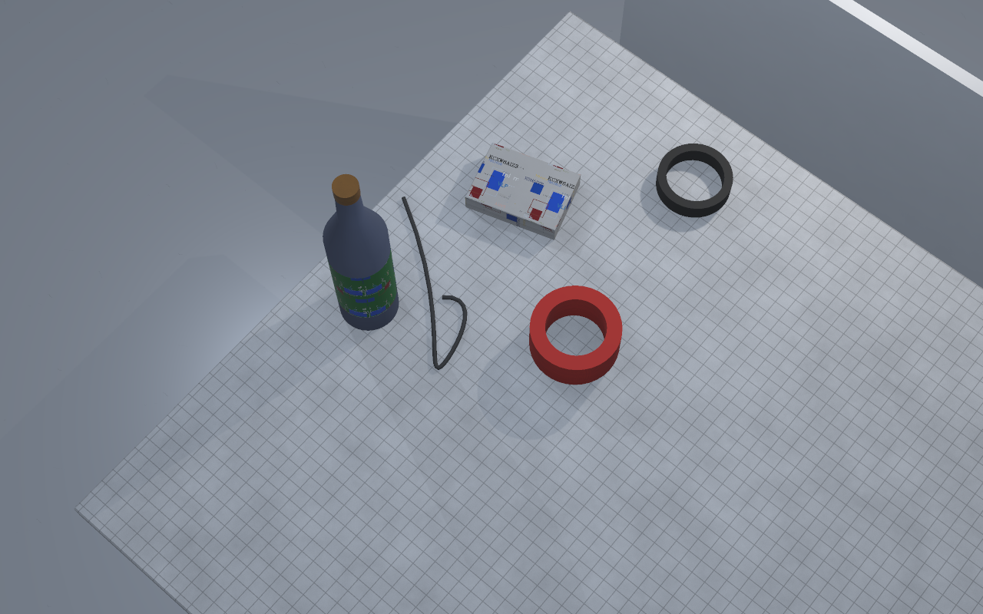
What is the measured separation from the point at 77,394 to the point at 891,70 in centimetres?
142.3

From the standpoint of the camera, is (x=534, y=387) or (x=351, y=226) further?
(x=534, y=387)

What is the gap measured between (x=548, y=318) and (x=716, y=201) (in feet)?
0.917

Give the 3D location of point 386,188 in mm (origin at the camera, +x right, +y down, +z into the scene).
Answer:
(-190, -215, 2605)

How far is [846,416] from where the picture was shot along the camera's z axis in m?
1.764

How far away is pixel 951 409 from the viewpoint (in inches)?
69.55

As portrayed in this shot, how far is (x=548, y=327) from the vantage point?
5.957 ft

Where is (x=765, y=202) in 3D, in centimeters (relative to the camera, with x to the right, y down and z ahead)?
(36.0, -13.8, 189.2)

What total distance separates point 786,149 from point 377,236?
0.828 metres

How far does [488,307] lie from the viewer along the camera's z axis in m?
1.831

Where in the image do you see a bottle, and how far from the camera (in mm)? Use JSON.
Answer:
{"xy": [360, 259], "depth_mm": 1645}

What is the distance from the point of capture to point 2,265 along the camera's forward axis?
2545mm

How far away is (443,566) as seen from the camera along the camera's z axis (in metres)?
1.689

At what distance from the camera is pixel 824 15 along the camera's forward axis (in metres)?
1.912

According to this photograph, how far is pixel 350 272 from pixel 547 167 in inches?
13.83

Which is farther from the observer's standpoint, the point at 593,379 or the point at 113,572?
the point at 113,572

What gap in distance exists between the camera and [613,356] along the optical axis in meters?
1.761

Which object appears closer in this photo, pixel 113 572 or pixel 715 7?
pixel 715 7
